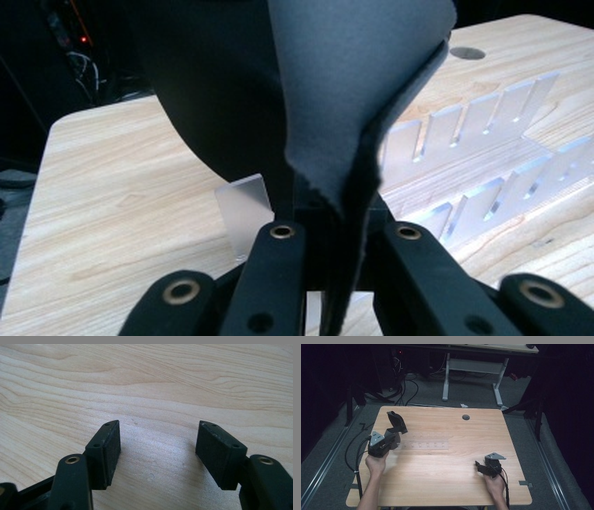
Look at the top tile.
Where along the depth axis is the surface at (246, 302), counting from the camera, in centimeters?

roughly 5.3 centimeters

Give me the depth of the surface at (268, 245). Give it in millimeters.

roughly 71 millimeters

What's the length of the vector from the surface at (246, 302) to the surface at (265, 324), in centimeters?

roughly 0.5 centimeters

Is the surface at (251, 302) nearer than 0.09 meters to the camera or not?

yes

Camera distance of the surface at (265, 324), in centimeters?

roughly 5.1 centimeters

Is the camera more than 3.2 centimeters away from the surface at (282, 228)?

yes

